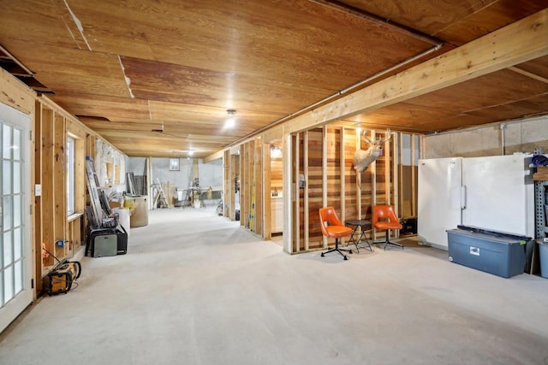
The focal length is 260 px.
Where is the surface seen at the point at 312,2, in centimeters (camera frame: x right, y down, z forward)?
(22, -104, 151)

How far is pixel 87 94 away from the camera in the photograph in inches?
124

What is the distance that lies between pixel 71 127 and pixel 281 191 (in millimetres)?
4073

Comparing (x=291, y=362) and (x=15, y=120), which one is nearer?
(x=291, y=362)

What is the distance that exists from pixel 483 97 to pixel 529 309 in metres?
2.46

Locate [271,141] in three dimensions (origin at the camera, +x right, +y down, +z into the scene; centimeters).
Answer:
(-4, -84, 539)

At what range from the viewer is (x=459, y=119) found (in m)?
4.53

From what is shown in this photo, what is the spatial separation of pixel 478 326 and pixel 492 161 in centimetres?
285

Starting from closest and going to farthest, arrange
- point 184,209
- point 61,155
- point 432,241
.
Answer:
point 61,155 → point 432,241 → point 184,209

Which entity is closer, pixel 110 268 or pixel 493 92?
pixel 493 92

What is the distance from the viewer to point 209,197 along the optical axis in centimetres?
1238

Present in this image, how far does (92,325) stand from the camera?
7.82ft

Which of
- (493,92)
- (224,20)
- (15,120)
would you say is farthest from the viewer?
(493,92)

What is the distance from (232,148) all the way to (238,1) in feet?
21.7

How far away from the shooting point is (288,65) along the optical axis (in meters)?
2.37

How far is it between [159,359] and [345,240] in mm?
3933

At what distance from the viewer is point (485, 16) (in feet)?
5.44

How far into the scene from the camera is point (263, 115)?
4.27 meters

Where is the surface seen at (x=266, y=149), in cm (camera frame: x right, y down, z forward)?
(-16, -71, 563)

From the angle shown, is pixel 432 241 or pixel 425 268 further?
pixel 432 241

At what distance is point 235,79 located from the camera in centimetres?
268

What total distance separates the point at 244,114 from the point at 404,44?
265cm

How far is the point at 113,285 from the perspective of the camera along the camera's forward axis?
3.26 m
